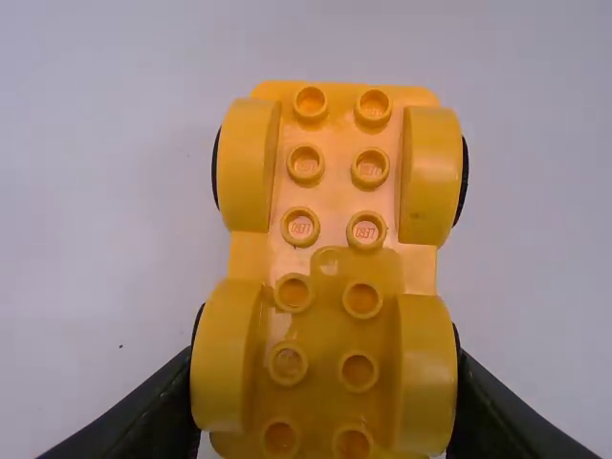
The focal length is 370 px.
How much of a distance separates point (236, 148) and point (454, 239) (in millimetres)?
88

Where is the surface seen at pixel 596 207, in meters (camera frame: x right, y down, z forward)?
(0.101, -0.009, 0.133)

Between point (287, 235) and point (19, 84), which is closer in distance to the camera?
point (287, 235)

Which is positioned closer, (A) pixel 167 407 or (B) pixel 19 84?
(A) pixel 167 407

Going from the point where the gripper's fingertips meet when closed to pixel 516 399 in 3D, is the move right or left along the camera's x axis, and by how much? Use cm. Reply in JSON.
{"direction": "right", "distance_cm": 3.6}

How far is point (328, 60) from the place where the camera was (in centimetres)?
15.1

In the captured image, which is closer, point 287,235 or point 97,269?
point 287,235

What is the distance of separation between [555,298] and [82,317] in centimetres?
17.0

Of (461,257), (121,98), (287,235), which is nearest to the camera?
(287,235)

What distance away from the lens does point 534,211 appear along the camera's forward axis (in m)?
0.134

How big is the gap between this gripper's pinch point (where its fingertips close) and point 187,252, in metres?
0.071

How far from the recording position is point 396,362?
0.076 m

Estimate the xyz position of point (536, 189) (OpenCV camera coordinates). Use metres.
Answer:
(0.081, -0.016, 0.135)

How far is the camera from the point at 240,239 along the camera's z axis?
9.0 cm

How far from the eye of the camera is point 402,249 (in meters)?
0.088

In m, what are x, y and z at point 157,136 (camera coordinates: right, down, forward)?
(-0.063, -0.039, 0.150)

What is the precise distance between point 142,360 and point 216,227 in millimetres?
54

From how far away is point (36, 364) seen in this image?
5.33 inches

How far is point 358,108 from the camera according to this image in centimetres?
9.2

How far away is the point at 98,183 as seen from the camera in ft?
0.484

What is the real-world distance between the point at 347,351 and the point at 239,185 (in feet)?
0.145

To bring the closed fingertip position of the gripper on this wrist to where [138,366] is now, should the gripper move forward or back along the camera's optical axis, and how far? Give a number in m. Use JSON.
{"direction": "forward", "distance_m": 0.038}

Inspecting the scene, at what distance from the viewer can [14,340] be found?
13.8 cm

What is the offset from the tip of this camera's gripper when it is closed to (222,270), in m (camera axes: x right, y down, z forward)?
(-0.034, -0.021, 0.043)

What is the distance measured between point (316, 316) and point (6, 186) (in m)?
0.146

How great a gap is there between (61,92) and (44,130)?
0.059 ft

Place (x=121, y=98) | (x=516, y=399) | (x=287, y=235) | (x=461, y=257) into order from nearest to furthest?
1. (x=516, y=399)
2. (x=287, y=235)
3. (x=461, y=257)
4. (x=121, y=98)
